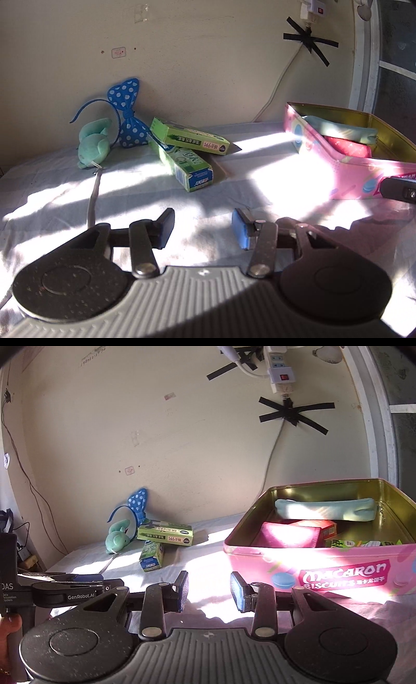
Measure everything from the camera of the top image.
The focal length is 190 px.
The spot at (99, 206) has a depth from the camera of 25 cm.
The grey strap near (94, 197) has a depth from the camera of 26 cm.
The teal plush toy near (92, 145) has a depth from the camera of 32 cm.
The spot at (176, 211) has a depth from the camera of 24 cm.
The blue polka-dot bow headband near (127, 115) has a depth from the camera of 40 cm.
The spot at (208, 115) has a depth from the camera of 49 cm.
